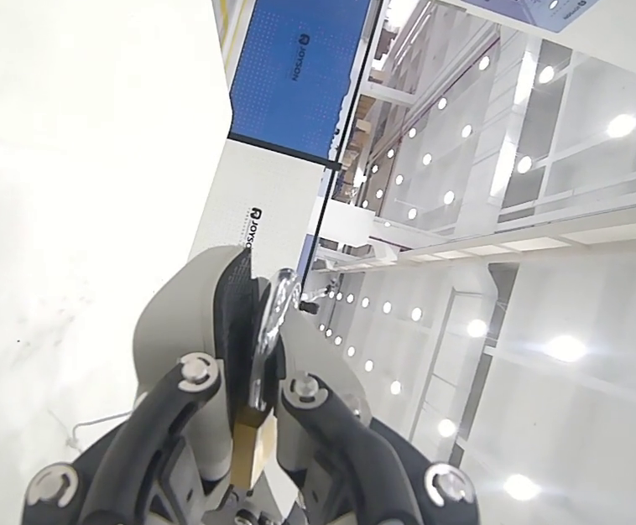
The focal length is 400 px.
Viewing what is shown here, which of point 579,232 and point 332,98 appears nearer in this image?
point 332,98

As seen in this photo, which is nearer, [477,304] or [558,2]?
[558,2]

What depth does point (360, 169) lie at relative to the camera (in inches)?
246.55

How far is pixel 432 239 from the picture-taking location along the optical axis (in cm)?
551.2

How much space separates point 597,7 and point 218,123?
3.256 m

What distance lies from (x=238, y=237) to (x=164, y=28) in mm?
2715

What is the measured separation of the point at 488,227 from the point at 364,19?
8.688 feet

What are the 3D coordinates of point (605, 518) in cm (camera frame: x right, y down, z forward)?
(225.3, 199.2, 315.4)

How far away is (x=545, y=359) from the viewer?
13.162ft

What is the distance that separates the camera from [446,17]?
5418mm

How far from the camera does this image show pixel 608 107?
388.3cm

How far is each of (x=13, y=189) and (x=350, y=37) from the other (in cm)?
348.6

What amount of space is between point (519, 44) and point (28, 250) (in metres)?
5.688

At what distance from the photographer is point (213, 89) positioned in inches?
20.54

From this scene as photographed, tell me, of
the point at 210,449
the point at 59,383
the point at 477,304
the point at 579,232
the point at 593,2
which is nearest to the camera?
the point at 210,449

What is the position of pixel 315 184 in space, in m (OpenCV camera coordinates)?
(-0.026, -0.588, 3.098)

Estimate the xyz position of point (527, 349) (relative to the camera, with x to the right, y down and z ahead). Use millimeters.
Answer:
(2079, 870, 4216)

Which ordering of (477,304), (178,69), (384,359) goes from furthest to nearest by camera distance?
1. (384,359)
2. (477,304)
3. (178,69)

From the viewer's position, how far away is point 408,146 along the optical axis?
20.583ft

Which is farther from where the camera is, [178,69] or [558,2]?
[558,2]

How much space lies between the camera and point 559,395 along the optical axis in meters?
3.792

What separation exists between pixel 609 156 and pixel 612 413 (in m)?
2.172

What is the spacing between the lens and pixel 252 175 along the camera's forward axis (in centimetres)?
304.1
